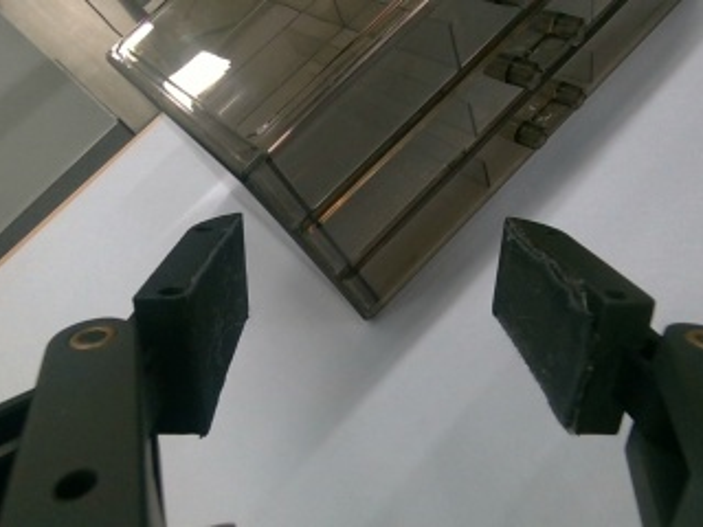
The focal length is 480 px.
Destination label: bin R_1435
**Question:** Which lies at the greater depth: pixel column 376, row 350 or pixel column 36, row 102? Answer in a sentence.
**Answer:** The more distant is pixel column 36, row 102.

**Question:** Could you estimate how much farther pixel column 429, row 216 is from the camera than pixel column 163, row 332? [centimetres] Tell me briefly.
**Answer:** Close to 12.2 centimetres.

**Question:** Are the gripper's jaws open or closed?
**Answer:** The gripper is open, with a wide gap between its two jaws.

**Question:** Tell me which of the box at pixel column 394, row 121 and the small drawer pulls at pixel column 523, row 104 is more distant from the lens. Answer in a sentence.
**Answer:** It would be the small drawer pulls.

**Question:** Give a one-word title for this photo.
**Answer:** Drawers

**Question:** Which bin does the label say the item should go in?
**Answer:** Bin R_1435

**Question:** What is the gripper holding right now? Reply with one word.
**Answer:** Nothing

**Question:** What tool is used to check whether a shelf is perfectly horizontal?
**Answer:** A spirit level

